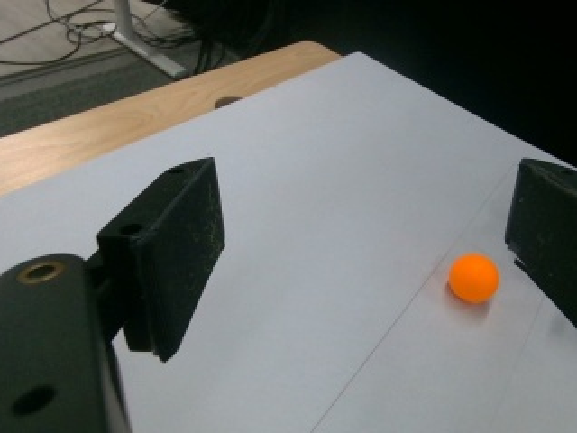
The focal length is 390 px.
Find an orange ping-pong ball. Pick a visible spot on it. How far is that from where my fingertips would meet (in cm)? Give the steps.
Where the fingertips would meet: pixel (357, 199), depth ≈ 10.8 cm
Orange ping-pong ball: pixel (475, 275), depth ≈ 31.2 cm
Ahead = object depth - fingertip depth = 31.2 - 10.8 = 20.4 cm
Right of the fingertips ≈ 10.3 cm
Down from the fingertips ≈ 5.1 cm
Straight-line distance = √(ahead² + right² + down²) = √(20.4² + 10.3² + 5.1²) = 23.4 cm
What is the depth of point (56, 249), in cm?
29.0
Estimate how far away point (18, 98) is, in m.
1.450
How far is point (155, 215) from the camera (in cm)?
7.6
